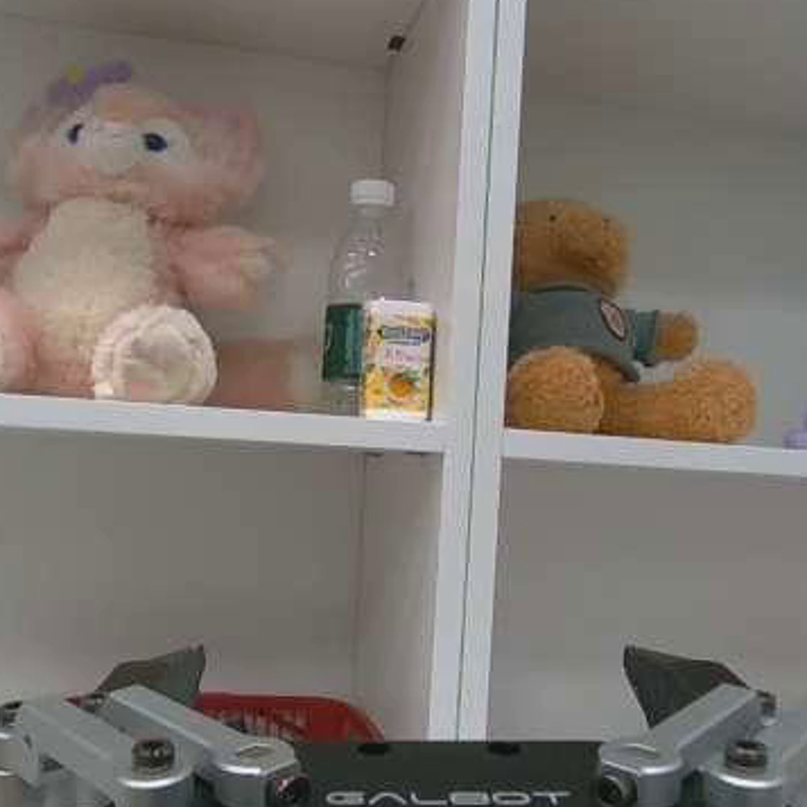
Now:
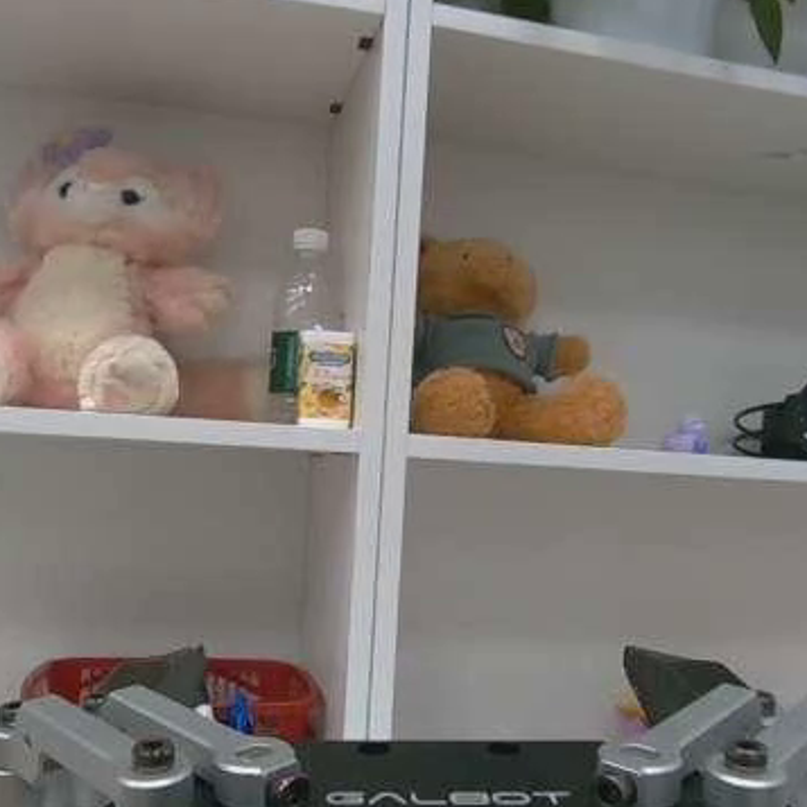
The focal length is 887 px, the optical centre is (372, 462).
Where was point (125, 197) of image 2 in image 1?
[148, 142]
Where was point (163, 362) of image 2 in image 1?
[197, 339]
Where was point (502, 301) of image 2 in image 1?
[597, 271]
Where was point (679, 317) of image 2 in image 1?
[787, 294]
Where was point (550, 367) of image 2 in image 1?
[652, 350]
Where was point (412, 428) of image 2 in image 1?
[507, 421]
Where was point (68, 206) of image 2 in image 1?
[79, 153]
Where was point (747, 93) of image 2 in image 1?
out of view
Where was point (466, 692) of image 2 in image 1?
[545, 732]
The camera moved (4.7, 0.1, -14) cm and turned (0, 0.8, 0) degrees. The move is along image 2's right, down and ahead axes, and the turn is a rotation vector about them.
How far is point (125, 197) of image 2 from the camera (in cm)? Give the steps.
In image 1: (148, 142)
Lens distortion: small
Without the rotation = (148, 142) rotated by (0, -0.8, 0) degrees = (135, 141)
Disparity in y = 141 - 197 = -56 px
Pixels from centre = 141 - 462 = -321 px
Depth = (focal length * move down - pixels from centre * move ahead) / disparity = (887 * 0.1 - (-321) * (-14)) / (-56) = (88.7 - 4494) / (-56) = -4405.3 / (-56) = 78.7 cm
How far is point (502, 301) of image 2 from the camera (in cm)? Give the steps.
In image 1: (597, 271)
Lens distortion: small
Without the rotation = (597, 271) rotated by (0, -0.8, 0) degrees = (584, 272)
Disparity in x = 584 - 502 = 82 px
Pixels from centre = 584 - 372 = 212 px
Depth = (focal length * move right - pixels from centre * move ahead) / disparity = (887 * 4.7 - 212 * (-14)) / 82 = (4168.9 - (-2968)) / 82 = 7136.9 / 82 = 87.0 cm
